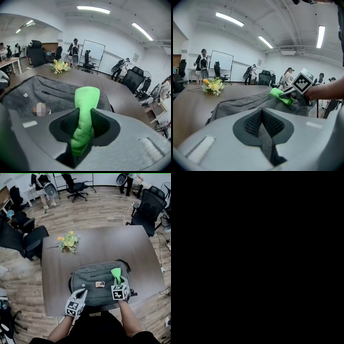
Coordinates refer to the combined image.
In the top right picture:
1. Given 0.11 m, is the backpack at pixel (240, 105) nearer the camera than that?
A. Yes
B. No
B. No
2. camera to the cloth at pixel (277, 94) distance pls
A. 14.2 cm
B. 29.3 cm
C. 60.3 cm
B. 29.3 cm
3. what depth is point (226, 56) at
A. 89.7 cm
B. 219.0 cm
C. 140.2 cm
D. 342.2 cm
B. 219.0 cm
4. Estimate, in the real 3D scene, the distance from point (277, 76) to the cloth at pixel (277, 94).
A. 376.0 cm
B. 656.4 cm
A. 376.0 cm
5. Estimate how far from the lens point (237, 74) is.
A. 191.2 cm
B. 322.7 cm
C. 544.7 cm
B. 322.7 cm
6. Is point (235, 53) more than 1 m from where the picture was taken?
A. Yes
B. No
A. Yes
